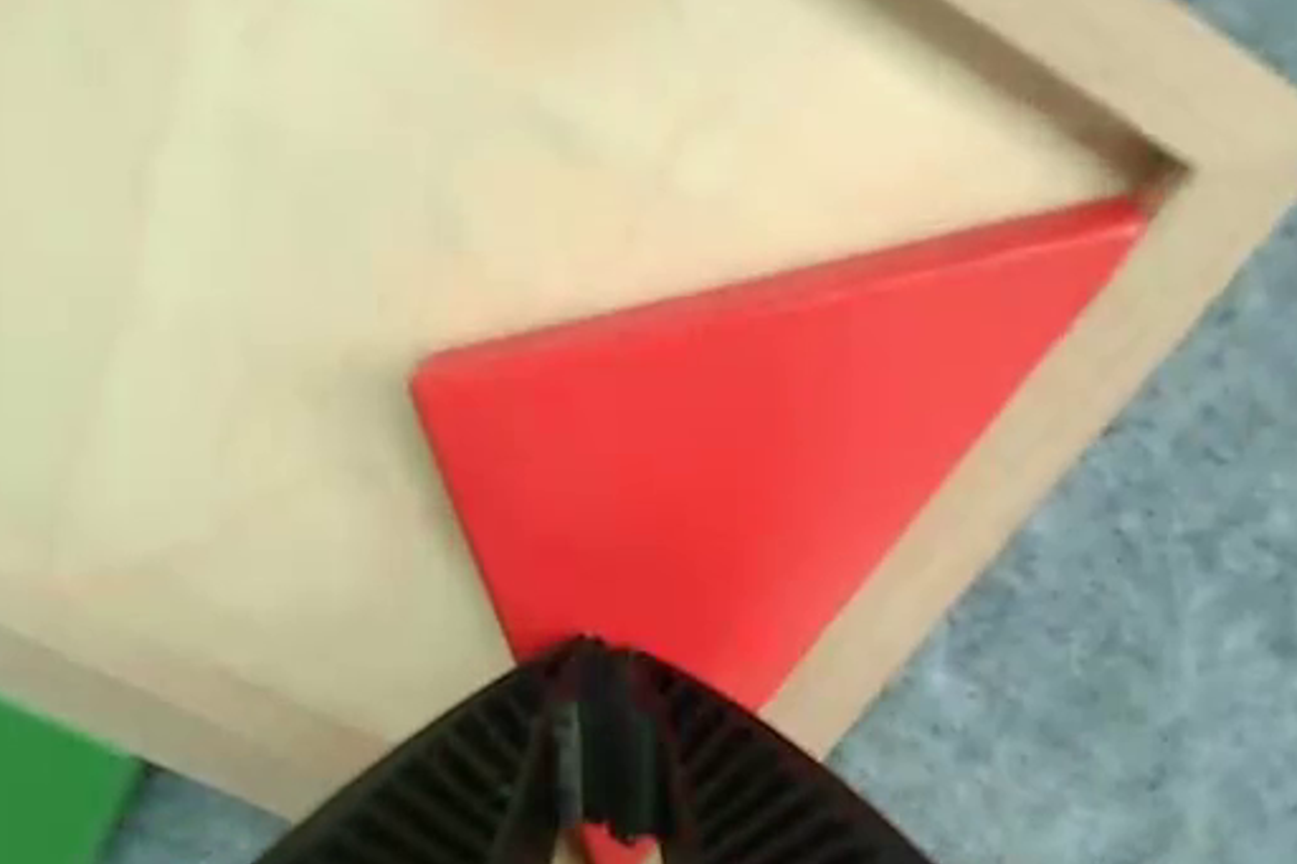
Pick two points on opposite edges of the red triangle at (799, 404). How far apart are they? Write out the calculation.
Physical size ~ 3.4 cm
Opposite edges: (770, 276), (846, 602)
Size in pixels = sqrt((846 - 770)**2 + (602 - 276)**2) = 335 px
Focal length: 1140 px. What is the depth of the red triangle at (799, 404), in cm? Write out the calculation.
Distance = focal length * physical size / size in pixels = 1140 * 3.4 / 335 = 11.6 cm
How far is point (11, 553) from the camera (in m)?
0.124
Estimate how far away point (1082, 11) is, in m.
0.092
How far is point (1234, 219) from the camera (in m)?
0.099
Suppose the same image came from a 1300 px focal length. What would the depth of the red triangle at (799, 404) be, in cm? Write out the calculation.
Distance = focal length * physical size / size in pixels = 1300 * 3.4 / 335 = 13.2 cm
